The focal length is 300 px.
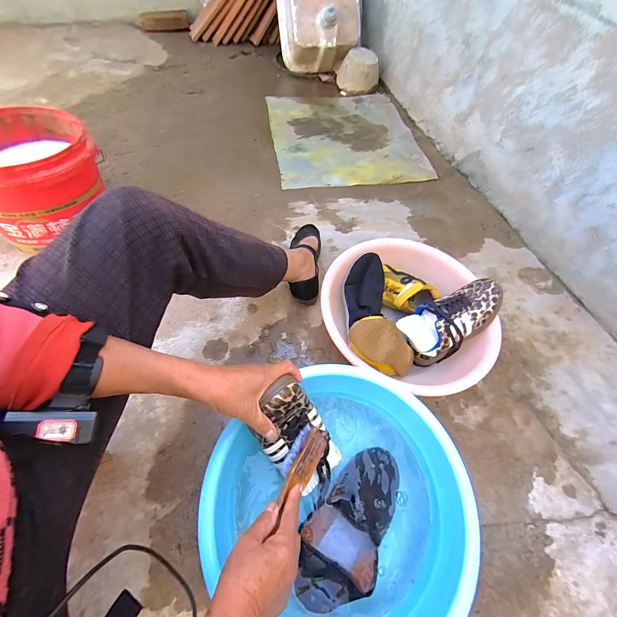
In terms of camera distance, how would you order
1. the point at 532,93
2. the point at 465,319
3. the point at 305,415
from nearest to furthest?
1. the point at 305,415
2. the point at 465,319
3. the point at 532,93

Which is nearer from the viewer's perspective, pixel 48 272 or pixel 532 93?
pixel 48 272

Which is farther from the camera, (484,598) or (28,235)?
(28,235)

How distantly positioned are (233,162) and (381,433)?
1.019 meters

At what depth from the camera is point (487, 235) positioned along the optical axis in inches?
37.19

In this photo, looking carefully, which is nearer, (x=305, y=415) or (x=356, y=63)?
(x=305, y=415)

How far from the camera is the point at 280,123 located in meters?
1.239

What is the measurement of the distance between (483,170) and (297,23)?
0.995 m

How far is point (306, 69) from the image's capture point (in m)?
1.427

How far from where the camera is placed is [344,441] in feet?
1.712

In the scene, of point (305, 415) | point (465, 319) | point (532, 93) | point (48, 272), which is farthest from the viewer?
point (532, 93)

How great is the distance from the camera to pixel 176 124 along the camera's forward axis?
4.033ft

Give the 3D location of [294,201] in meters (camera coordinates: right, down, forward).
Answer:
(-0.046, -0.353, 1.000)

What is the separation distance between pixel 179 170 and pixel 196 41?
3.454 feet

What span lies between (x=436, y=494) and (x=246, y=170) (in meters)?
1.074

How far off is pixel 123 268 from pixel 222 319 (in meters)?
0.356

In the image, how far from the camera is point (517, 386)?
68.0 cm

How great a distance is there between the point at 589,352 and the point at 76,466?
1014mm

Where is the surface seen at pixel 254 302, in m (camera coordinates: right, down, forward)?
(-0.129, -0.015, 0.728)

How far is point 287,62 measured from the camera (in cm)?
144.8

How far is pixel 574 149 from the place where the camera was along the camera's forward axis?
2.493 ft

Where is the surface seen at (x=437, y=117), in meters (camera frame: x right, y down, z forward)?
(0.491, -0.727, 1.151)

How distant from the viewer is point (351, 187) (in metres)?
1.046
